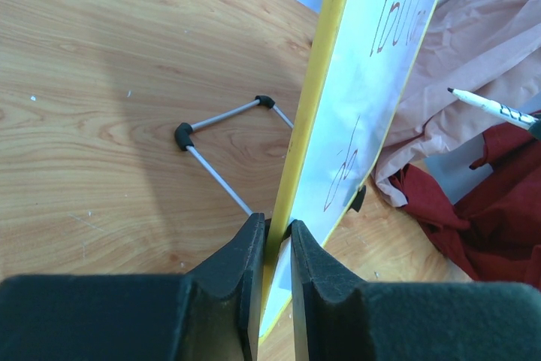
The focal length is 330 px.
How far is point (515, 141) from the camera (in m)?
0.642
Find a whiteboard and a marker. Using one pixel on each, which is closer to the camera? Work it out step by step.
Whiteboard: at (347, 69), depth ~ 12.3 cm
Marker: at (518, 118), depth ~ 25.1 cm
Comparison: 12.3 < 25.1
Closer: whiteboard
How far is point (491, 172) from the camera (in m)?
0.699
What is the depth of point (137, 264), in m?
0.189
